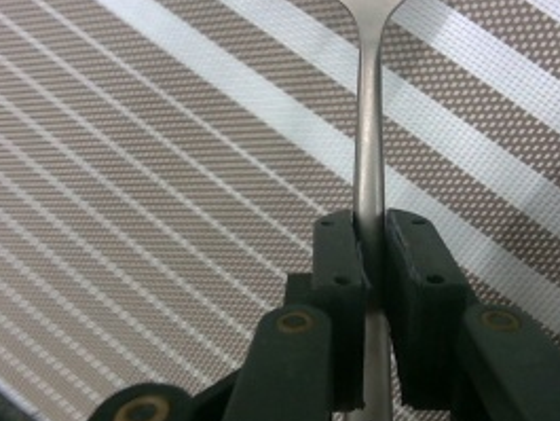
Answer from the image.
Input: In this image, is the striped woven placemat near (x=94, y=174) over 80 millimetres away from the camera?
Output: yep
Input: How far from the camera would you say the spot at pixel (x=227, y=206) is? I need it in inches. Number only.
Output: 6.2
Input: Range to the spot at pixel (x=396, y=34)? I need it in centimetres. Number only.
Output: 13.2
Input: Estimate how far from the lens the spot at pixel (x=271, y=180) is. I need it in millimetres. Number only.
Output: 151
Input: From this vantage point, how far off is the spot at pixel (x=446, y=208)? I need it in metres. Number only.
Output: 0.133
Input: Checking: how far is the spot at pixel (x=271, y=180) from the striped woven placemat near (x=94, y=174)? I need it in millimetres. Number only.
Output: 68
